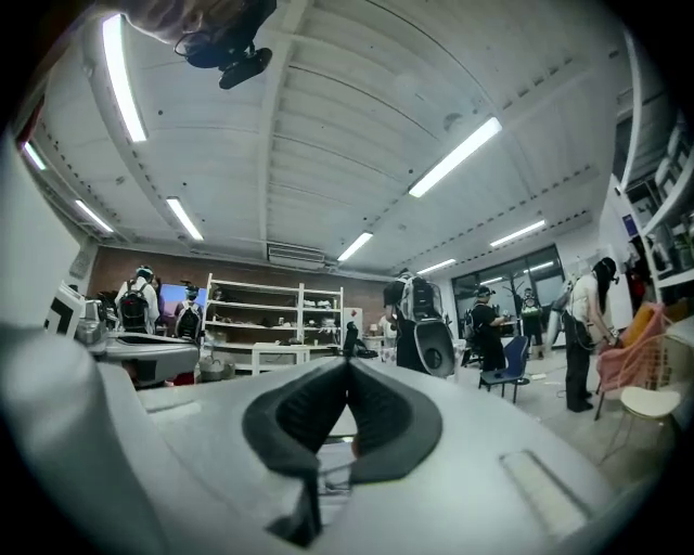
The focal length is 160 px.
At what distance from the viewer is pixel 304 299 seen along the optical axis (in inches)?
155.73

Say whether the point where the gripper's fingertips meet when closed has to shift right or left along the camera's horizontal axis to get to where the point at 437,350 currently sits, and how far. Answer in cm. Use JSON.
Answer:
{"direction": "right", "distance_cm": 74.1}

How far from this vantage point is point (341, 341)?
147.20 inches

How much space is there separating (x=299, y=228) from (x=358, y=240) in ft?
3.974

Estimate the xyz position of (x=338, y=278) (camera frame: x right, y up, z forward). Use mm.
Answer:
(-328, -14, 4778)

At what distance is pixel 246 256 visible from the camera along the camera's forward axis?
12.206 feet

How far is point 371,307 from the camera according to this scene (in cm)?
504.3

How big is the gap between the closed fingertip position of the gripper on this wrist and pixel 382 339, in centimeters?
480.8

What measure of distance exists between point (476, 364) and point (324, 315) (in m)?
3.825

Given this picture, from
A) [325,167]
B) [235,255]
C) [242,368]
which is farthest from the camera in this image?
[235,255]

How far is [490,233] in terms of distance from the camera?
117.82 inches

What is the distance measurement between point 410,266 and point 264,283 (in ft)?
13.933

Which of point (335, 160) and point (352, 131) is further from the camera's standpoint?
point (335, 160)

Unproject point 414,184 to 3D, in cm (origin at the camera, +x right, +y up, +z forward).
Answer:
(73.4, 105.5, 162.9)

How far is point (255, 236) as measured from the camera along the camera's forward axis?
3.135 meters

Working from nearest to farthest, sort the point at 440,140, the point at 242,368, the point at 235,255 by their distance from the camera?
the point at 440,140 < the point at 242,368 < the point at 235,255

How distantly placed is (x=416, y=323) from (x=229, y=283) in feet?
11.440

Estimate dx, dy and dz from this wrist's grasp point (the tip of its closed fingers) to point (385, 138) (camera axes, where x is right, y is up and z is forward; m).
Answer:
(0.391, 1.563, 1.314)

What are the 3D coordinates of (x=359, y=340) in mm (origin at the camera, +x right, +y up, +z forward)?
(213, -1428, 3517)

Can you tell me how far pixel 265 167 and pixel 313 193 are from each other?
0.842m

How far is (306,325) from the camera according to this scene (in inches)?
141.77

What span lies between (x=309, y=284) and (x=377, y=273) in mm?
2273

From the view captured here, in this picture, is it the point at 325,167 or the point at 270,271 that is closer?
the point at 325,167

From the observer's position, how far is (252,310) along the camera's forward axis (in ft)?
11.095

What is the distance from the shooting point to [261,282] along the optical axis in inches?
148.58

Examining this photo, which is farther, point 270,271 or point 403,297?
point 270,271

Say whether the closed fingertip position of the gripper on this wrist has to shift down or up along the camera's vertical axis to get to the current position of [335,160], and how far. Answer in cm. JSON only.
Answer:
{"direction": "up", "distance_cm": 147.0}
